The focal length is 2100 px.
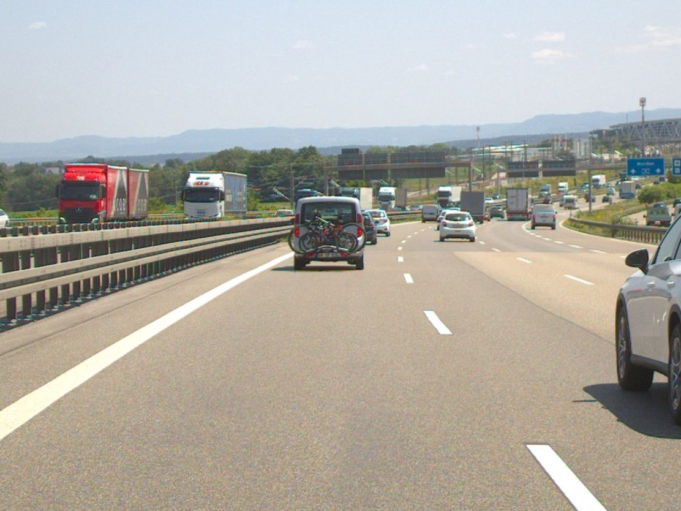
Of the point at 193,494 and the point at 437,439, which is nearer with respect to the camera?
the point at 193,494

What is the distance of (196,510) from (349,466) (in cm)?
201

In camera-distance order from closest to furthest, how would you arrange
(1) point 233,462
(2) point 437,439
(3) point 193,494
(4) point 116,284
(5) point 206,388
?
(3) point 193,494 → (1) point 233,462 → (2) point 437,439 → (5) point 206,388 → (4) point 116,284

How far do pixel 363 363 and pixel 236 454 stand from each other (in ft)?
24.0

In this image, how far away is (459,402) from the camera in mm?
16655

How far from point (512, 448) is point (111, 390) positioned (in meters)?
5.02

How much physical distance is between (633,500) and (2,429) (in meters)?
5.12

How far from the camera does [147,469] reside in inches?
491

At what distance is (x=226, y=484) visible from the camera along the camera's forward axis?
1177 centimetres

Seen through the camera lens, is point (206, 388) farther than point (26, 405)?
Yes

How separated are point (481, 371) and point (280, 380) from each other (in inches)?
83.7

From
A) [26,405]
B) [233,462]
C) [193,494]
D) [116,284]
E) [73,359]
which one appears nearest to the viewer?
[193,494]

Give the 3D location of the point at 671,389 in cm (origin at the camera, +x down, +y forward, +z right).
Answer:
(102, 1621, 255)

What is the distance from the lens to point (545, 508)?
1083cm

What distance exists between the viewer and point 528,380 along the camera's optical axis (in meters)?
18.9

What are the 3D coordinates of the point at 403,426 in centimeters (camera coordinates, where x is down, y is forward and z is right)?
(120, 1490, 45)

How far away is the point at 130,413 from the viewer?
1574 cm

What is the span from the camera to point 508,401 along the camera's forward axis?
664 inches

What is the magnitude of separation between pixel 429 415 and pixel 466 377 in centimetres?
359

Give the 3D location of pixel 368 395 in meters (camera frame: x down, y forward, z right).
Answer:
(1.14, 17.30, 0.23)

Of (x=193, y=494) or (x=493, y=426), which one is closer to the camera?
(x=193, y=494)

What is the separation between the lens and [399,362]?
20.9 m

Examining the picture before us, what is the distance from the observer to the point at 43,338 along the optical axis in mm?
24279
